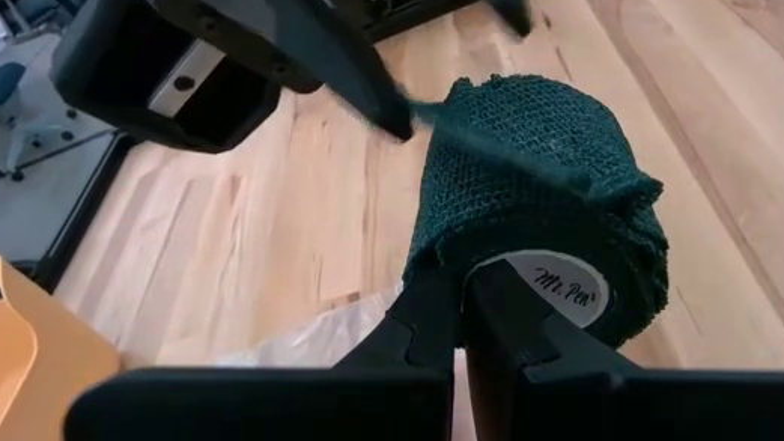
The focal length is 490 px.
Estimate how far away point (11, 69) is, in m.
3.536
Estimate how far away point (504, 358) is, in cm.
6.8
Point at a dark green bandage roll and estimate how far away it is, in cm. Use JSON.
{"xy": [537, 185], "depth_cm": 9.7}
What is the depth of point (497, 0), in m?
0.106
